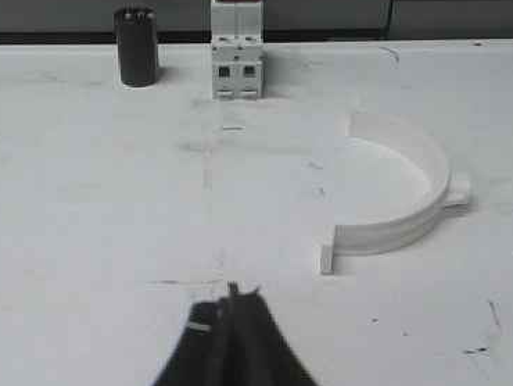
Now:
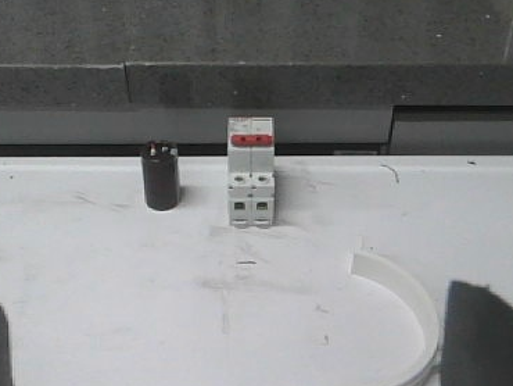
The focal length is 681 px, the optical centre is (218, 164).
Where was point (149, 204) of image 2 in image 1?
[124, 81]
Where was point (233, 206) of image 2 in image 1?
[217, 72]
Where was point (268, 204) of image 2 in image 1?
[256, 70]
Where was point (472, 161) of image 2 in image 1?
[477, 43]
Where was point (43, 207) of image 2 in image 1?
[7, 84]
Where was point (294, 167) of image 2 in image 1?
[285, 50]
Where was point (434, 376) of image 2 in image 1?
[445, 220]
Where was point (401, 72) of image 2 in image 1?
out of view
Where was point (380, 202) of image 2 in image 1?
[379, 77]
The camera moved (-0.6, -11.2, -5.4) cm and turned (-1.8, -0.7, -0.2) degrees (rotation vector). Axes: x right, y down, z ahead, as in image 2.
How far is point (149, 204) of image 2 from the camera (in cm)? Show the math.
Match in image 1: (124, 81)
Lens distortion: small
Without the rotation = (124, 81) rotated by (1.8, 0.7, 0.2) degrees = (132, 59)
Parallax in y = 59 − 204 = -145 px
Pixels from centre = 59 − 164 = -105 px
Depth = (focal length × move down − pixels from centre × move ahead) / parallax = (681 × (-11.2) − (-105) × (-5.4)) / (-145) = (-7627.2 − 567) / (-145) = -8194.2 / (-145) = 56.5 cm
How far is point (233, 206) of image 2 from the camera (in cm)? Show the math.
Match in image 1: (217, 72)
Lens distortion: small
Without the rotation = (217, 72) rotated by (1.8, 0.7, 0.2) degrees = (226, 50)
Parallax in y = 50 − 206 = -156 px
Pixels from centre = 50 − 164 = -114 px
Depth = (focal length × move down − pixels from centre × move ahead) / parallax = (681 × (-11.2) − (-114) × (-5.4)) / (-156) = (-7627.2 − 615.6) / (-156) = -8242.8 / (-156) = 52.8 cm
